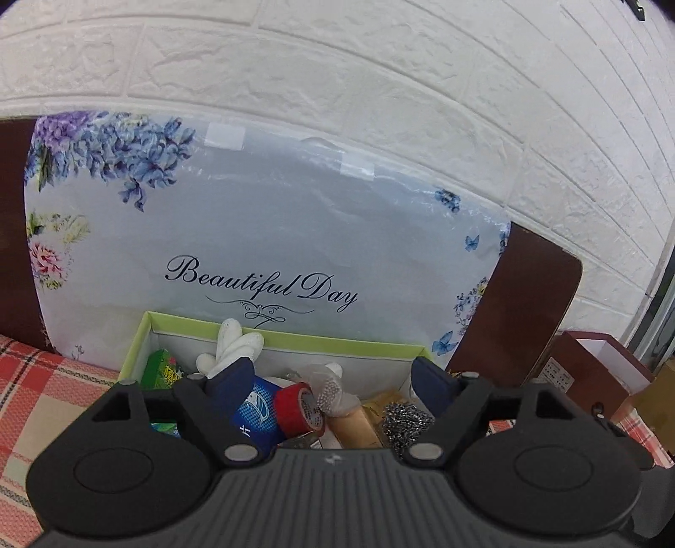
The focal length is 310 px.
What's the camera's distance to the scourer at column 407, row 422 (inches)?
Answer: 8.6 in
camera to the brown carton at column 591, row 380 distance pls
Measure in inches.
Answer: 14.2 in
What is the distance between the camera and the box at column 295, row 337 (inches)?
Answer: 10.9 in
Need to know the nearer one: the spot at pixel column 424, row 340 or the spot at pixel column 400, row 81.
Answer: The spot at pixel column 400, row 81
